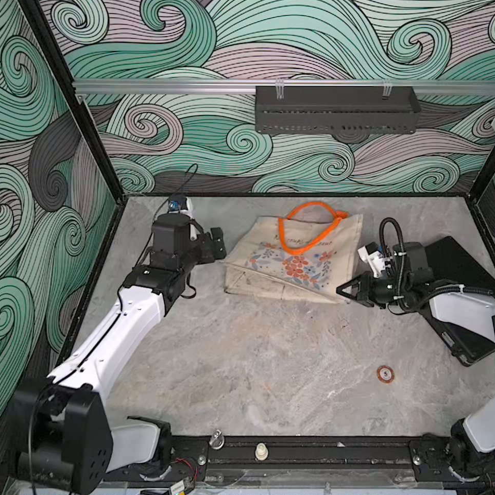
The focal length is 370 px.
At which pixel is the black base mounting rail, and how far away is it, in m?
(202, 454), 0.755 m
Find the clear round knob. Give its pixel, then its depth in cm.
(218, 441), 75.2 cm
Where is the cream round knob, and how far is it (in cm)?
(262, 453), 72.6 cm
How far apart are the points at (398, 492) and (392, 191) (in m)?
0.852
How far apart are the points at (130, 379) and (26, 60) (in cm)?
75.4
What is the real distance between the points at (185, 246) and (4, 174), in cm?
43.7
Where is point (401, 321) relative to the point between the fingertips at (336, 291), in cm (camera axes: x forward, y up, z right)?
4.5, -8.5, 17.3
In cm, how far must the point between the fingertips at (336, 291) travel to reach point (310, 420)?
28.7
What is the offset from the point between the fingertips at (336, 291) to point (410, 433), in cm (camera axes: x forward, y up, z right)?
-12.1, -27.7, 13.8
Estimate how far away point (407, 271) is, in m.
0.752
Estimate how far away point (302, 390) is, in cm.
84.4
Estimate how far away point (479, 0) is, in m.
0.835
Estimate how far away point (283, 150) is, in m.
1.141
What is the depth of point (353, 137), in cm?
112.5
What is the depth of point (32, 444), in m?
0.408
